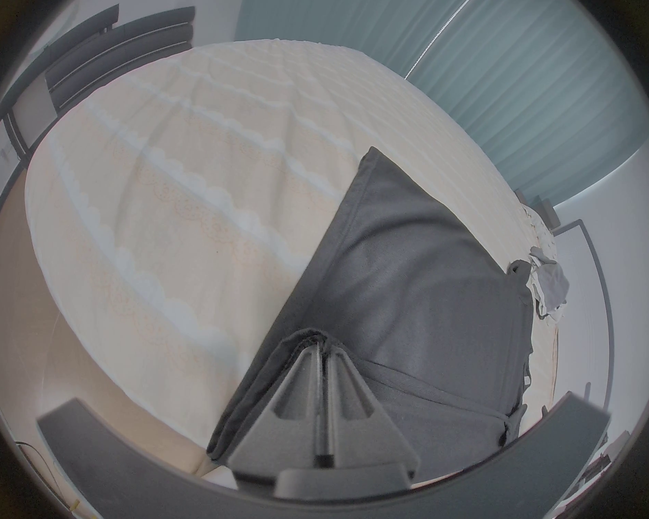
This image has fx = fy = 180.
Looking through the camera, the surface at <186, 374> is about 7.7 centimetres away.
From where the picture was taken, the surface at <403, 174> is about 19.6 centimetres away.
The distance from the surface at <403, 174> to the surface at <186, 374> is 27.5 centimetres.
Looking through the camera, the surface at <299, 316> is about 11.1 centimetres away.
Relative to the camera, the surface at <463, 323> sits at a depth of 16.9 centimetres.
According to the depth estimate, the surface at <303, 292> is 11.8 centimetres from the camera.
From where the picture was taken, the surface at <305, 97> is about 20.8 centimetres away.
